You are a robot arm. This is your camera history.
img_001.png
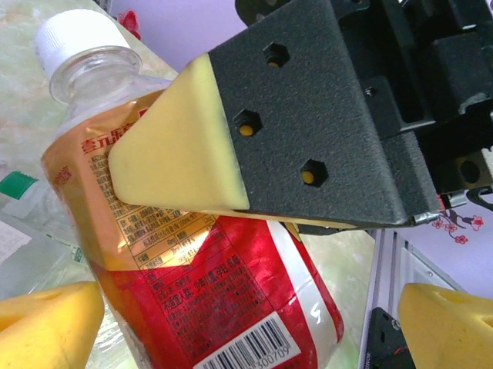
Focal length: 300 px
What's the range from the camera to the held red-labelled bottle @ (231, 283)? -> Estimated at 0.080 m.
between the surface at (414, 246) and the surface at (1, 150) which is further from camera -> I'd go with the surface at (414, 246).
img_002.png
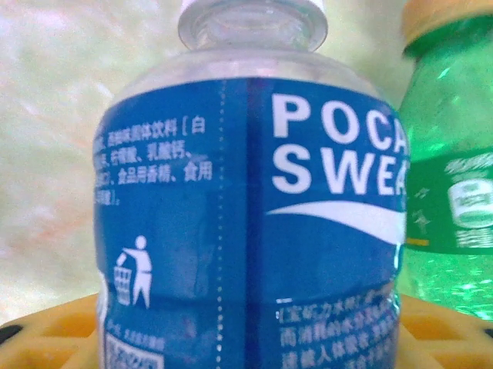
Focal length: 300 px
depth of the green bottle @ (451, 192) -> Its depth is about 0.094 m.
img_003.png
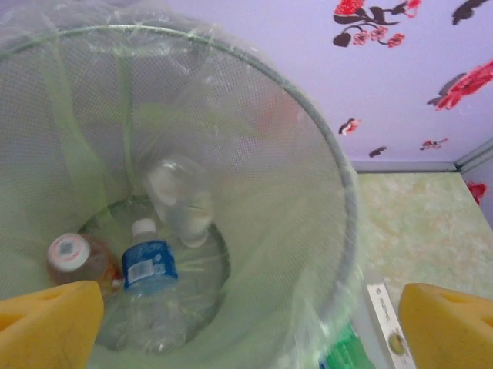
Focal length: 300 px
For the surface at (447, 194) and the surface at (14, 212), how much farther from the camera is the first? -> Just about 0.450 m.
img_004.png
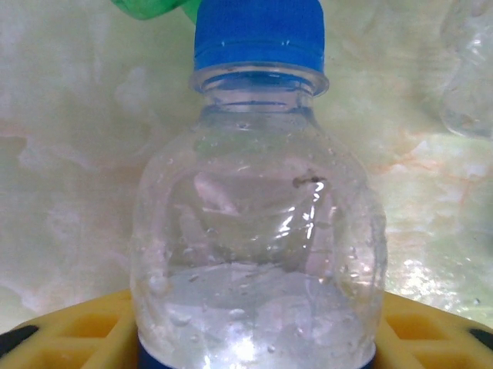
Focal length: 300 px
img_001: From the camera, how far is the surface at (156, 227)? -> That's 0.080 m.
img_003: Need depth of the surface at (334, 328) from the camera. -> The depth is 0.164 m.
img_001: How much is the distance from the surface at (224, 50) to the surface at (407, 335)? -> I'd say 0.097 m.
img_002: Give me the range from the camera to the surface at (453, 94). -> 0.101 m or so.
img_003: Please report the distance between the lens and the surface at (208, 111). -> Its depth is about 0.309 m.
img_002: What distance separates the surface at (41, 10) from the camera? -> The surface at (41, 10) sits about 0.125 m away.
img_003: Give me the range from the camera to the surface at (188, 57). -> About 0.261 m from the camera.
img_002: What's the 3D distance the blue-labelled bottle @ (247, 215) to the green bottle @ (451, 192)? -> Looks like 0.078 m.
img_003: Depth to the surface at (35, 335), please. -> The camera is 0.065 m from the surface at (35, 335).
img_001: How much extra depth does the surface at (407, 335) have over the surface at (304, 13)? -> It's 0.027 m deeper.
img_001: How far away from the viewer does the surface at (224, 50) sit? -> It's 0.065 m away.
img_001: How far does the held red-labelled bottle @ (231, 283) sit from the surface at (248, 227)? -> I get 0.015 m.
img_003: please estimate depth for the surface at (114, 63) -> Estimated at 0.246 m.
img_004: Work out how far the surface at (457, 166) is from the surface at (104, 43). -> roughly 0.126 m
